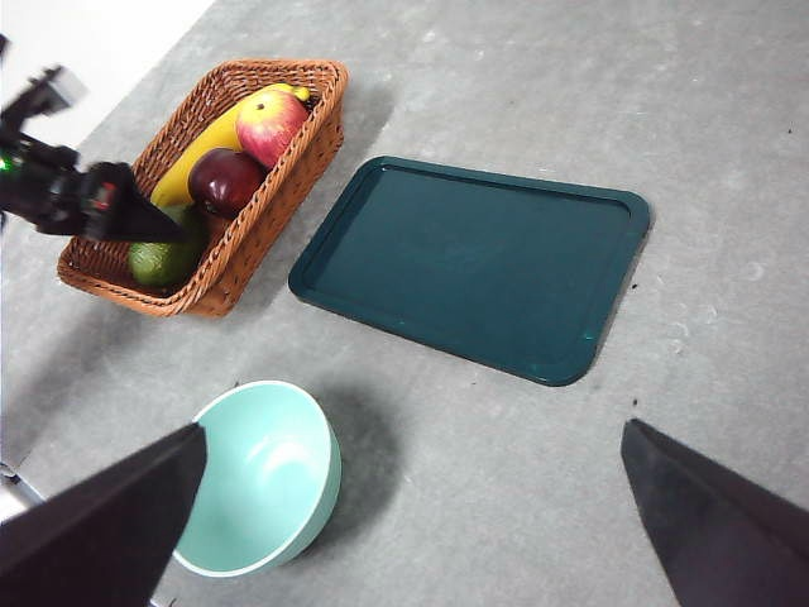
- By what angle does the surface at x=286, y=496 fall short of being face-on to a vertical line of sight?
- 2°
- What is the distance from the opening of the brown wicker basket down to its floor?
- 2.0 inches
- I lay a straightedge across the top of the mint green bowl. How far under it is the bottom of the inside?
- 2.1 inches
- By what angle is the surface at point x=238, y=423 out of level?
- 68°
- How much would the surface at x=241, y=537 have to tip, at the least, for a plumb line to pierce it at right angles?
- 52°
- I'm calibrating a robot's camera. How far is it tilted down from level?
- 52°
